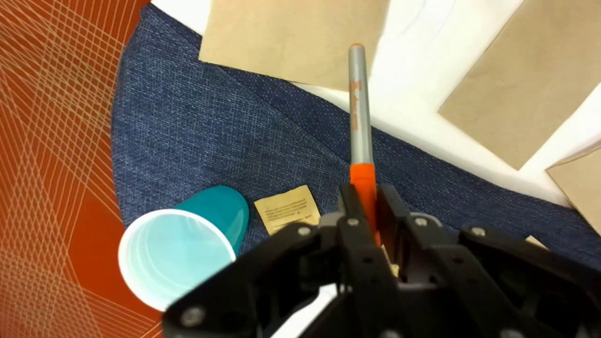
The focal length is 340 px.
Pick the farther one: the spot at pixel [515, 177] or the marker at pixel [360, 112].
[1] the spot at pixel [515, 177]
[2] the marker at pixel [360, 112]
1
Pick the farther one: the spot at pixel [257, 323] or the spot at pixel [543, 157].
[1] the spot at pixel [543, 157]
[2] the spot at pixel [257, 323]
1
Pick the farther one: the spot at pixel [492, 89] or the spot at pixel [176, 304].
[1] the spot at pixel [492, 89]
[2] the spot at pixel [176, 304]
1
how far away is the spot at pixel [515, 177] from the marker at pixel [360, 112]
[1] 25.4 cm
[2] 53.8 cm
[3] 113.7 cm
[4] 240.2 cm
1
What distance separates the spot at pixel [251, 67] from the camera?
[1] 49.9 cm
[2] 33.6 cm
2
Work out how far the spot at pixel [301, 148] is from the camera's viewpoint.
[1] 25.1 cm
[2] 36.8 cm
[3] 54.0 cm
2
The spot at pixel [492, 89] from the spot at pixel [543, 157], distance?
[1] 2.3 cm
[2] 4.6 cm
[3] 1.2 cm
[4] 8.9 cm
4
